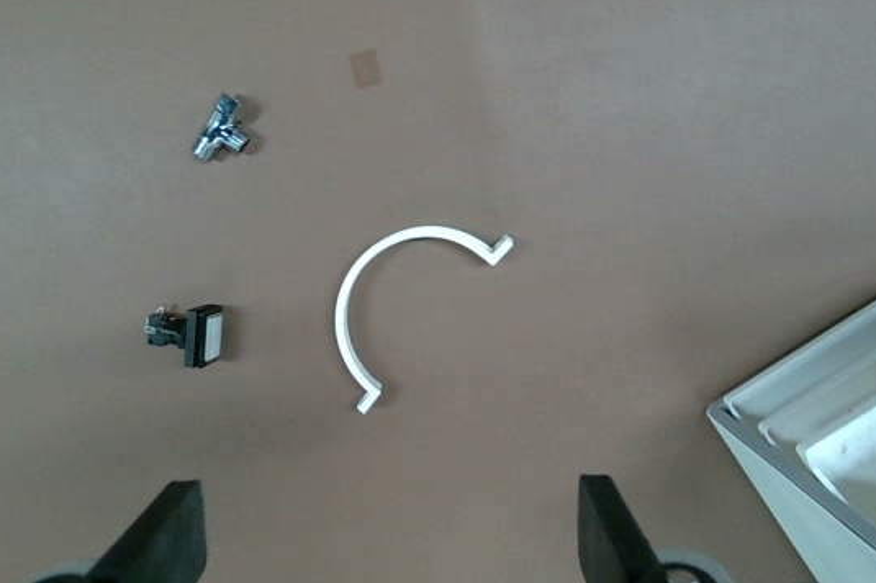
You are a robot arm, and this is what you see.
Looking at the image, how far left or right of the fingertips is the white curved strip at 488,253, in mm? 56 mm to the right
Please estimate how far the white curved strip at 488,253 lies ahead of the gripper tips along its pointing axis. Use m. 0.382 m
